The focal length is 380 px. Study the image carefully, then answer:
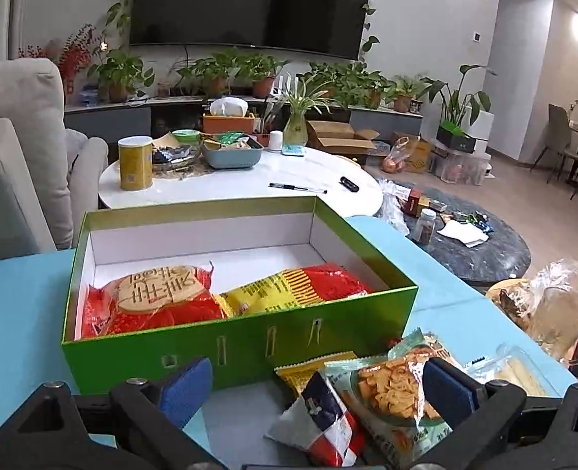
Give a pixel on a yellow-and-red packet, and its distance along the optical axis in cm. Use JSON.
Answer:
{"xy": [300, 288], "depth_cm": 32.4}

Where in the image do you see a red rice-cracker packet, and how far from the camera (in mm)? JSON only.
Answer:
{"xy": [153, 301], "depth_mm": 259}

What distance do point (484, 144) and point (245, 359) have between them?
3.203 metres

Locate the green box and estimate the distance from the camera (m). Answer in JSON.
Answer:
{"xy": [239, 339], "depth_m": 0.249}

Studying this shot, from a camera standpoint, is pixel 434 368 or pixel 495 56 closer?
pixel 434 368

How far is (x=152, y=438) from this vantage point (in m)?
0.068

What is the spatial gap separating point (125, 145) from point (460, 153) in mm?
2379

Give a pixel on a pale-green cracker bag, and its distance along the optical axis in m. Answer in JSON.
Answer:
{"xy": [392, 390], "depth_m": 0.217}

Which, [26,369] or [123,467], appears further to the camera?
[26,369]

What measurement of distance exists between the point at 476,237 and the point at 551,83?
3.878 m

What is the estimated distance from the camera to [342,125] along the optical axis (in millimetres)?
2510

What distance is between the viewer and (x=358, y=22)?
2424 millimetres

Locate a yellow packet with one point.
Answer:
(311, 368)

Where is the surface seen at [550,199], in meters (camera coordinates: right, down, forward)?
(2.406, -0.392, 2.940)

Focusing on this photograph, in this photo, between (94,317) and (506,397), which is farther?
(94,317)

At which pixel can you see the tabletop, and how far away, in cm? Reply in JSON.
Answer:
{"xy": [10, 349], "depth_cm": 26.3}

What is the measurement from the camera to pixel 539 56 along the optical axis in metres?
3.202

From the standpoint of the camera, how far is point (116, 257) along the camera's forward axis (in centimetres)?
39.4

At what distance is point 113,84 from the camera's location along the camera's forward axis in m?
1.949

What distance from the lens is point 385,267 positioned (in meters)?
0.337

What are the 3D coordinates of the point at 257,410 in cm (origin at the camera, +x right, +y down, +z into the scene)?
(-2.4, 12.5, 25.3)

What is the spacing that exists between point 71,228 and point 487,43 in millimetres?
3702

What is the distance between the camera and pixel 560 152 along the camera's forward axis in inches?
136.62
